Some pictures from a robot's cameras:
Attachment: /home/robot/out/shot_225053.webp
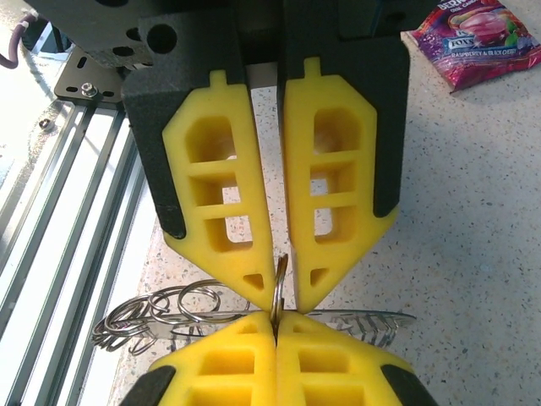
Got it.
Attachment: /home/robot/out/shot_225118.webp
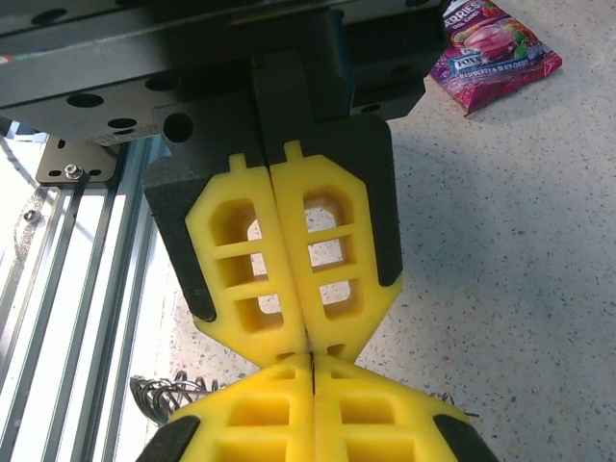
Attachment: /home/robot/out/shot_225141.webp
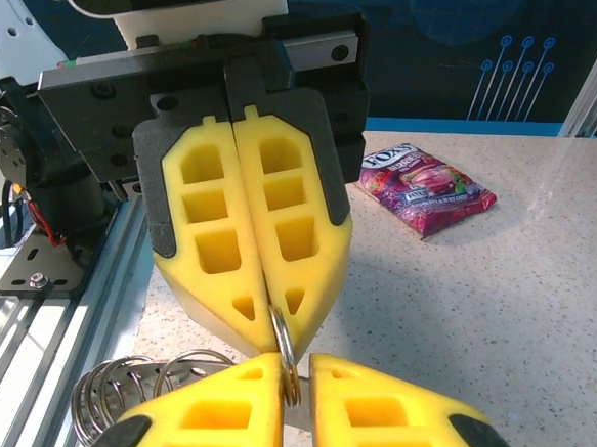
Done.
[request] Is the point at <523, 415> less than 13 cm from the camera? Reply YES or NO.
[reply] NO
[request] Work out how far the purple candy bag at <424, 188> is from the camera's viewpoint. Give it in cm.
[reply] I'd say 46.1 cm.
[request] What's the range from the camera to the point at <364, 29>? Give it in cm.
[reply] About 13.4 cm from the camera.
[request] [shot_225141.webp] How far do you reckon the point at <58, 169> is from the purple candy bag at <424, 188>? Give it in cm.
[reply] 36.7 cm
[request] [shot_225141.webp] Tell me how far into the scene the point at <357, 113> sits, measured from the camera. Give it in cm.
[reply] Roughly 14.9 cm.
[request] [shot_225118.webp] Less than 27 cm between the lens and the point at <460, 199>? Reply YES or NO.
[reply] NO
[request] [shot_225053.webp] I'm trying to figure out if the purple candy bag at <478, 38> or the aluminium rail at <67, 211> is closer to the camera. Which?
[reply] I'd say the aluminium rail.
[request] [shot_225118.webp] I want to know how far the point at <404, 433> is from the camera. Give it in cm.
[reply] I'd estimate 5.9 cm.
